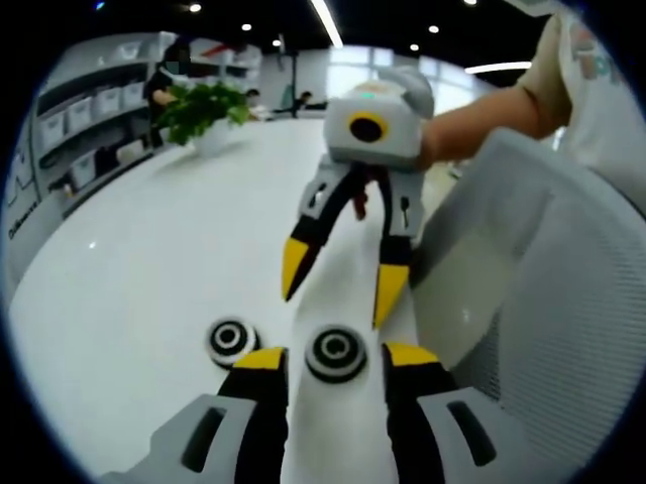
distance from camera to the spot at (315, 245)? 17.5 cm.
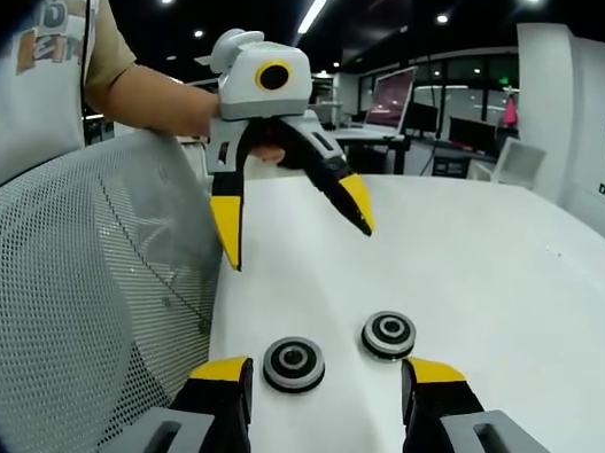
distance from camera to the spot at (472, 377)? 12.8 cm.
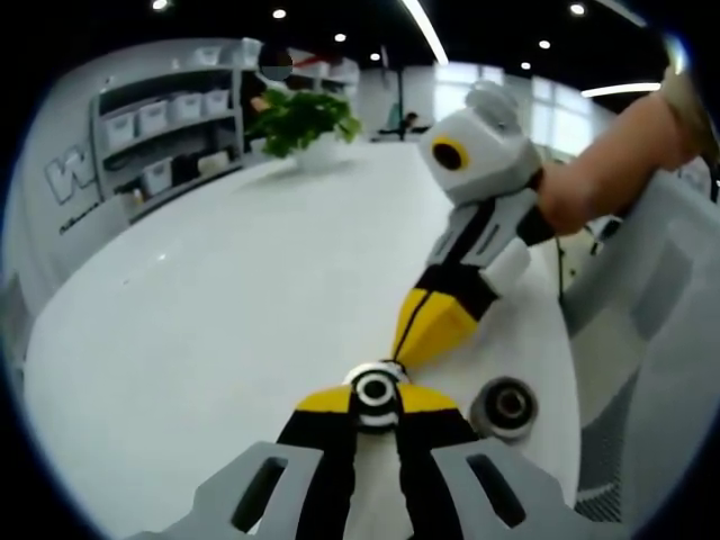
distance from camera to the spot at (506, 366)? 14.6 cm.
